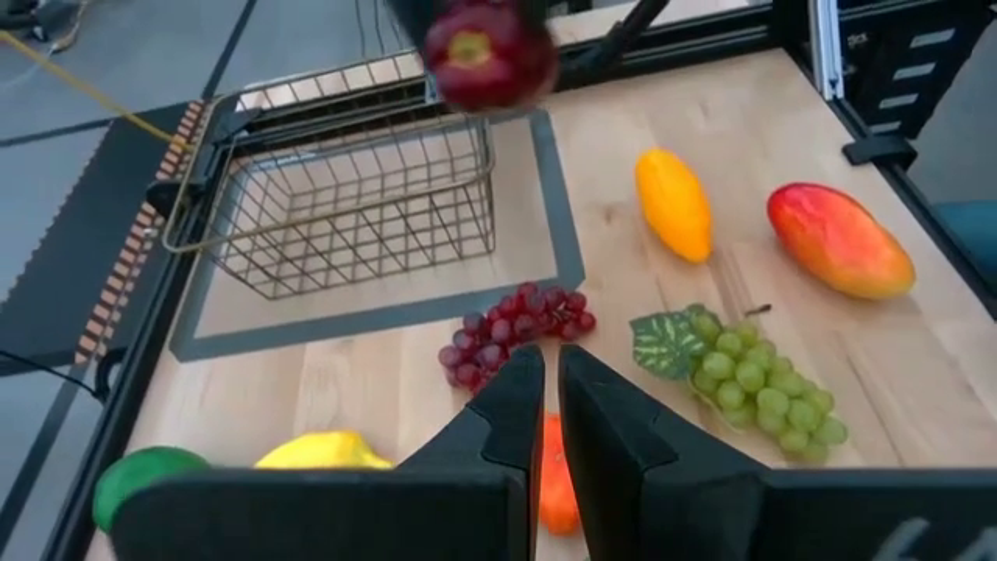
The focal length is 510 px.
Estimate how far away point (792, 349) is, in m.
0.388
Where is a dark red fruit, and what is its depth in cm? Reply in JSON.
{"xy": [577, 303], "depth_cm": 42.0}
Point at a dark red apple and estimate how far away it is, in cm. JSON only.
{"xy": [489, 55], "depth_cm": 22.9}
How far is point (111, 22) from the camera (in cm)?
336.2
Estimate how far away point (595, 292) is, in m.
0.450
